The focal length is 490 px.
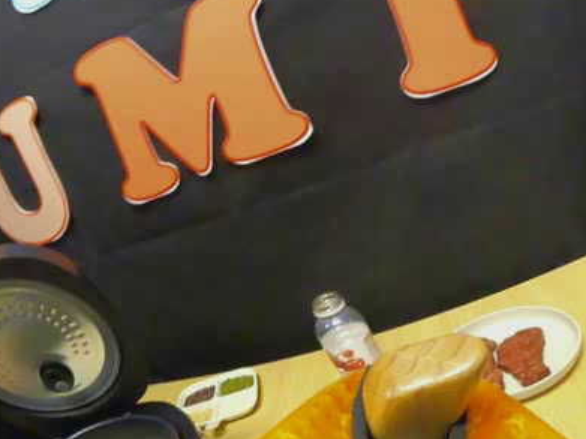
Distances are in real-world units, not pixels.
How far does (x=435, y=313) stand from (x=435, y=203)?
0.24 m

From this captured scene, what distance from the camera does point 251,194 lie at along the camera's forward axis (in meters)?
0.79

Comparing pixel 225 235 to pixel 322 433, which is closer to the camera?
pixel 322 433

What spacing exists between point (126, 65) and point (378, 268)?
22.99 inches

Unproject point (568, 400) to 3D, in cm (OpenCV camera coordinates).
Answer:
(28.4, 24.2, 43.1)

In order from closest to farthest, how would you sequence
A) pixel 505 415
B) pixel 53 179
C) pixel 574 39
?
pixel 505 415
pixel 574 39
pixel 53 179

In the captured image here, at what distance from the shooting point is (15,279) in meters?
0.41

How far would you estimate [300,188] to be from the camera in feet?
2.55

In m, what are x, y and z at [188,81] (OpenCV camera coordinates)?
(-0.180, -0.246, 0.743)

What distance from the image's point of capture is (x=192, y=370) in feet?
3.13

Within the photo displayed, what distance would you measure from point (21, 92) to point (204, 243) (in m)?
0.50

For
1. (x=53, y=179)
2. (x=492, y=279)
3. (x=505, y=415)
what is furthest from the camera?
(x=53, y=179)

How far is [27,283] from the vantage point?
41.9 cm

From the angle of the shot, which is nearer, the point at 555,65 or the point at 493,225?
the point at 555,65

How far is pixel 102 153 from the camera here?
81.3cm

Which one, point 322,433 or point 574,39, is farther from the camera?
point 574,39

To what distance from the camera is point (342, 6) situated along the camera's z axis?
2.196 ft

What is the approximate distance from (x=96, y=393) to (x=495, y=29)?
802 millimetres

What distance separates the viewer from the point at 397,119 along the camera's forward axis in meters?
0.71

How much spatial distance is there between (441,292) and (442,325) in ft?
0.31

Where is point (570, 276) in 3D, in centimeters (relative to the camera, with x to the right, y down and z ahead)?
(43.6, 11.8, 67.3)

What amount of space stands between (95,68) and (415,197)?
61.2 centimetres

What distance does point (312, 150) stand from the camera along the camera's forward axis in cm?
75.3
